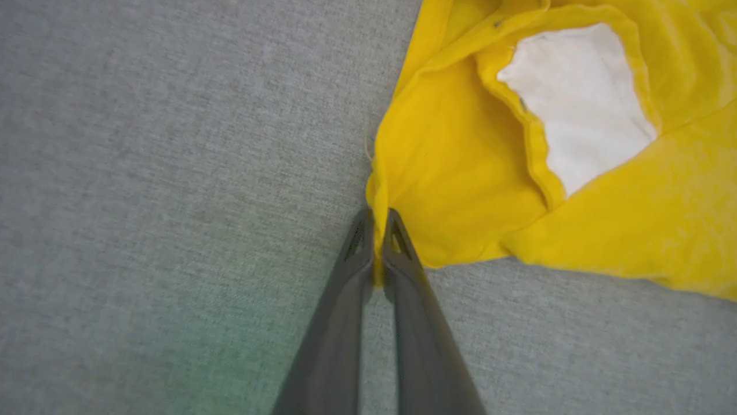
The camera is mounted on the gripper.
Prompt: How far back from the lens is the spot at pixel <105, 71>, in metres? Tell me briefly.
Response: The spot at pixel <105, 71> sits 0.089 m from the camera.

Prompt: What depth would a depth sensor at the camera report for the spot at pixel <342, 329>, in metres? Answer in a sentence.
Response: The camera depth at the spot at pixel <342, 329> is 0.064 m.

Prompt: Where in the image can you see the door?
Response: I don't see any door in this image.

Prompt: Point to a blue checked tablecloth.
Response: There isn't a blue checked tablecloth in this view.

